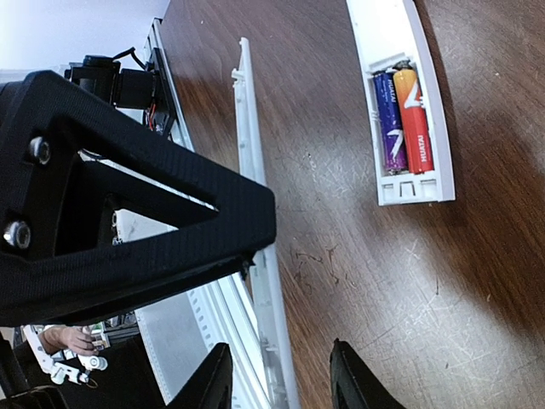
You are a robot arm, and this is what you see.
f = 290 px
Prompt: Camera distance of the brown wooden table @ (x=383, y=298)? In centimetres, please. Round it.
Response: 14

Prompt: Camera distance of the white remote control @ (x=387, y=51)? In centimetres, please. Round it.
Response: 11

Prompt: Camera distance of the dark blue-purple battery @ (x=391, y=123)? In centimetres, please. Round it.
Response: 11

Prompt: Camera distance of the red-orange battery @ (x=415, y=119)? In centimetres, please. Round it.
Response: 10

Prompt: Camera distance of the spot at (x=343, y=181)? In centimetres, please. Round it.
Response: 16

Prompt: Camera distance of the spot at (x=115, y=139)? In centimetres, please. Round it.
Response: 6

